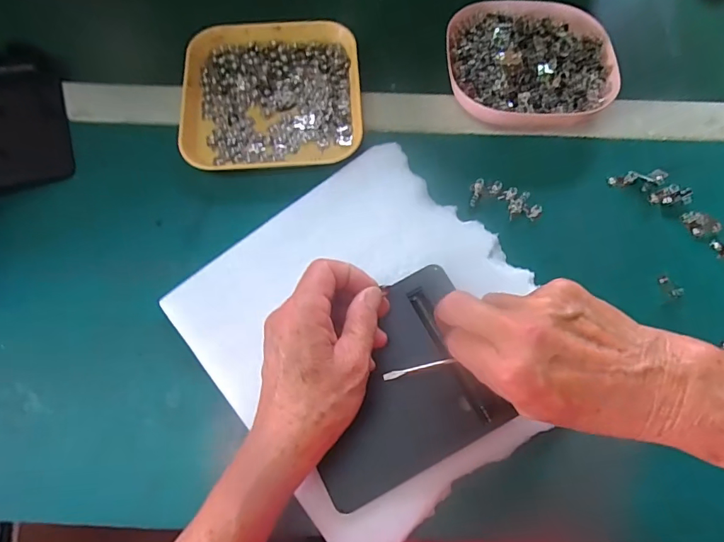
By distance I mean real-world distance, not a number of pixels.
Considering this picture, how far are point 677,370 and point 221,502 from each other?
0.237 meters

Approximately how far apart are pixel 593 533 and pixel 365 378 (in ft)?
0.749

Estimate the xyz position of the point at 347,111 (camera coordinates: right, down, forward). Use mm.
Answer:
(-12, -134, 393)

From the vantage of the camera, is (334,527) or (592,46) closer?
(334,527)

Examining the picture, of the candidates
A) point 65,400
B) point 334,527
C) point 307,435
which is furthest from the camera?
point 65,400

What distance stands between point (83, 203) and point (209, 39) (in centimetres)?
17.7

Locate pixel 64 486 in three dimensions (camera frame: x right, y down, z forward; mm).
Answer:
(-196, 142, 311)

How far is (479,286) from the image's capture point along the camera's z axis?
336 millimetres

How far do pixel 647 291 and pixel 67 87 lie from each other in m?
0.502

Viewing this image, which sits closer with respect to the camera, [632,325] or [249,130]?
[632,325]

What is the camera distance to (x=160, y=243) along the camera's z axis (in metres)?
0.365

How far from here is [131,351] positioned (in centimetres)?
33.4

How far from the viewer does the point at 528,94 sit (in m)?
0.372

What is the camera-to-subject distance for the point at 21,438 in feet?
1.036

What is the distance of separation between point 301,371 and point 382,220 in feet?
0.489

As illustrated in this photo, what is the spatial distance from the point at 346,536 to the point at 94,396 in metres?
0.196

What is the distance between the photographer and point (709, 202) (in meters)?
0.364

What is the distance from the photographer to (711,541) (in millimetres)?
306

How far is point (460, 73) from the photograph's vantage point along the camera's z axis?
0.379 m

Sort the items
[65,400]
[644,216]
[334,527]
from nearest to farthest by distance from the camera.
[334,527] → [65,400] → [644,216]

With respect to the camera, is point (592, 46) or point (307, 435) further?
point (592, 46)

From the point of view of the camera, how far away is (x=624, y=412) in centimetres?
23.1

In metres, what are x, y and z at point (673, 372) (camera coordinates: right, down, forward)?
(0.153, 0.050, 0.229)
